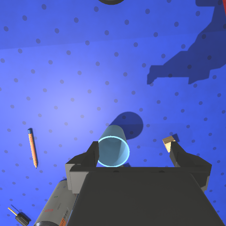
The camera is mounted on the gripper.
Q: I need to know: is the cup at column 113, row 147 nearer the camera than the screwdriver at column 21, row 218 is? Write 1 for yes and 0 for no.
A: 1
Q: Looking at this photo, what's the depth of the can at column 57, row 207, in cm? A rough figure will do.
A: 33
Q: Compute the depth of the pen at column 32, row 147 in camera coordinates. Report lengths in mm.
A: 379
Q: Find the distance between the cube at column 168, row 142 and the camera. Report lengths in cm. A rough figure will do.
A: 33
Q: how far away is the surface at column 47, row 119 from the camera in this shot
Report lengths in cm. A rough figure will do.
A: 36
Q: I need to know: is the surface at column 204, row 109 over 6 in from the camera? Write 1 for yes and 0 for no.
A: 1
